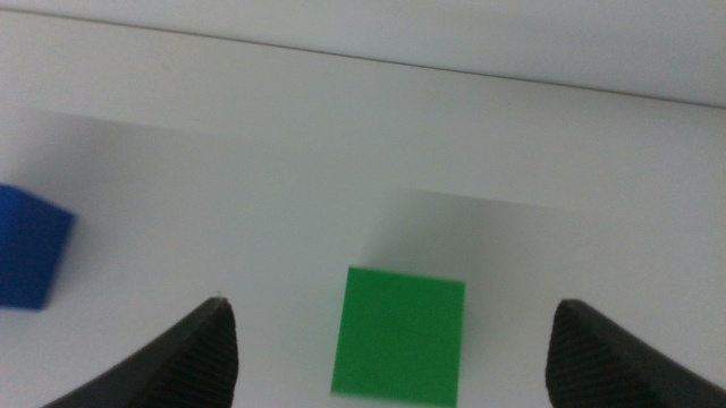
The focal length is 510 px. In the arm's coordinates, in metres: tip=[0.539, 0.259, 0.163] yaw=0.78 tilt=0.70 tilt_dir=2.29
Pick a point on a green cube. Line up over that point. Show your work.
Green cube: at (399, 336)
Spot straight below the gripper: (367, 365)
Error right in the picture ~ 0.013 m
Error up in the picture ~ 0.012 m
Picture right, in the arm's axes = (cos(yaw), sin(yaw)) = (cos(0.78), sin(0.78)) = (0.711, 0.703)
Picture up, in the arm's axes = (-sin(yaw), cos(yaw)) = (-0.703, 0.711)
Move = error right * picture right + error up * picture up = 0.013 * (0.711, 0.703) + 0.012 * (-0.703, 0.711) = (0.001, 0.018) m
Target = tip + move = (0.539, 0.259) + (0.001, 0.018) = (0.540, 0.277) m
Distance to move = sqrt(0.001**2 + 0.018**2) = 0.018 m
Lined up before moving (within 0.02 m)? 0.018 < 0.02, so yes
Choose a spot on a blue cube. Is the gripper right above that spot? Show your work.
Blue cube: at (32, 249)
Spot straight below the gripper: (367, 365)
Error right in the picture ~ -0.155 m
Error up in the picture ~ 0.052 m
Picture right, in the arm's axes = (cos(yaw), sin(yaw)) = (cos(0.78), sin(0.78)) = (0.711, 0.703)
Picture up, in the arm's axes = (-sin(yaw), cos(yaw)) = (-0.703, 0.711)
Move = error right * picture right + error up * picture up = -0.155 * (0.711, 0.703) + 0.052 * (-0.703, 0.711) = (-0.147, -0.072) m
Target = tip + move = (0.539, 0.259) + (-0.147, -0.072) = (0.392, 0.187) m
Distance to move = sqrt((-0.147)**2 + (-0.072)**2) = 0.164 m
Lined up (within 0.02 m)? 0.164 >= 0.02, so no
